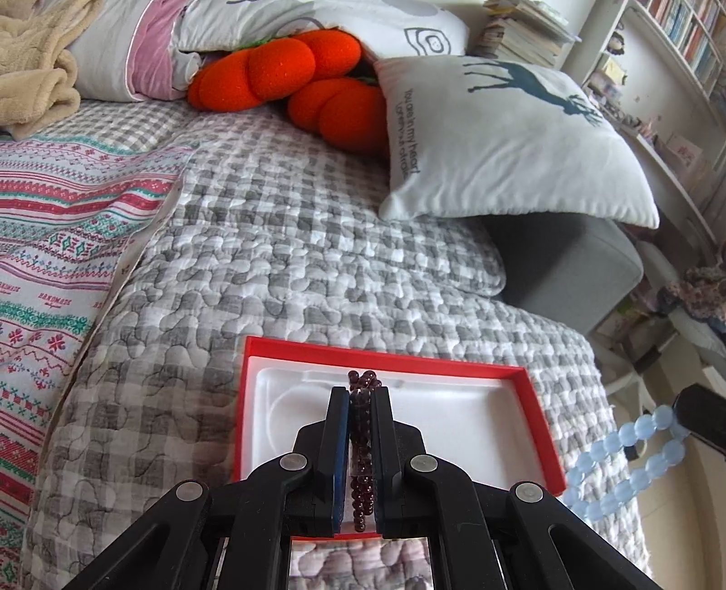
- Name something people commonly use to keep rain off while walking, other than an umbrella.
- A raincoat
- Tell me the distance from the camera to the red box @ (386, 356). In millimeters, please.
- 177mm
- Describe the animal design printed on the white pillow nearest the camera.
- It shows a dark blue-green deer-like animal.
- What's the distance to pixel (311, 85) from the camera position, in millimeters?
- 517mm
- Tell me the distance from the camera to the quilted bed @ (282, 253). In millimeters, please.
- 290mm
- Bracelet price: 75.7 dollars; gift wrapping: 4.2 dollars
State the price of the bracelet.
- 75.7 dollars
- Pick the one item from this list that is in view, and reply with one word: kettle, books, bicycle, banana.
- Books
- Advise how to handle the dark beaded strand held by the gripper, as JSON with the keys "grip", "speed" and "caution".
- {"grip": "gentle but secure", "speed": "slow", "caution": "avoid pulling hard, as the string could snap"}
